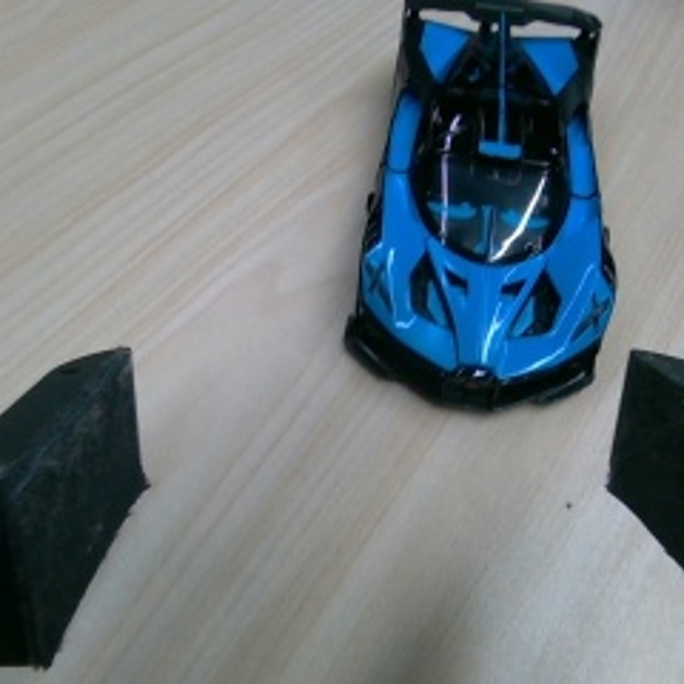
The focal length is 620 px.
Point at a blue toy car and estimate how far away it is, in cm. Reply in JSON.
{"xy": [480, 320], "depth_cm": 15.7}
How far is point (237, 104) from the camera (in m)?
0.235
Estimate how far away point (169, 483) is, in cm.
15.1
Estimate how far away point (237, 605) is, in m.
0.136
